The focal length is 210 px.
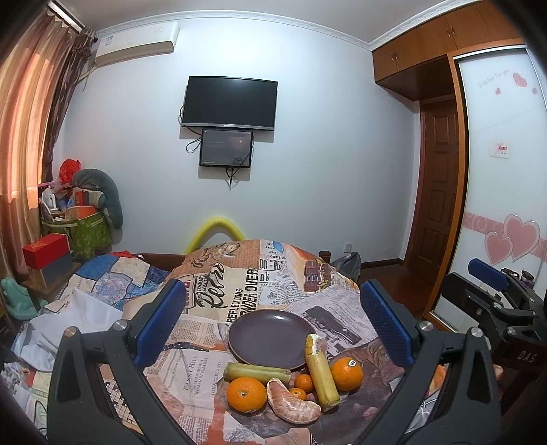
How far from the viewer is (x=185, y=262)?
0.956 meters

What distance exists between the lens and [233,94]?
139.3cm

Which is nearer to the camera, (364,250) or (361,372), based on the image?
(361,372)

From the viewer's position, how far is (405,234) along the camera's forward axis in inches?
86.45

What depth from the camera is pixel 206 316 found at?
18.08 inches

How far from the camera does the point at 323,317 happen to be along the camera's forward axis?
1.641 feet

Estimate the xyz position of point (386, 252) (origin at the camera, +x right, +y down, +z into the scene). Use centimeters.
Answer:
(132.4, 37.0, 222.6)

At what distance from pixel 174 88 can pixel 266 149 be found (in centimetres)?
96.1

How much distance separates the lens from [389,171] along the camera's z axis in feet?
6.447

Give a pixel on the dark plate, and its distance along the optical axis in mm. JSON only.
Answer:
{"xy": [270, 333], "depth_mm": 431}

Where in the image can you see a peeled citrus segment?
[292,405]

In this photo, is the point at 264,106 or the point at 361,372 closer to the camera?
the point at 361,372

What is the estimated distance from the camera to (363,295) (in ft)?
0.352

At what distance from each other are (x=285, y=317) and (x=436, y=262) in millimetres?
2079

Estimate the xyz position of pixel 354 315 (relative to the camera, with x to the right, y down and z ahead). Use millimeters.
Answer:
(225, 266, 522)

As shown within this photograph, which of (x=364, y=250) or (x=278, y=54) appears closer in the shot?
(x=278, y=54)

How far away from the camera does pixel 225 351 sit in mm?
359

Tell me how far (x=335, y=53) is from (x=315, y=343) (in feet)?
7.554

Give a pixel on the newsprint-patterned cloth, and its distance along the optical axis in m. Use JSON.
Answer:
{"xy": [239, 301], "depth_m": 0.566}

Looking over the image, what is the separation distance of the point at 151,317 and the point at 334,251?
6.807 feet
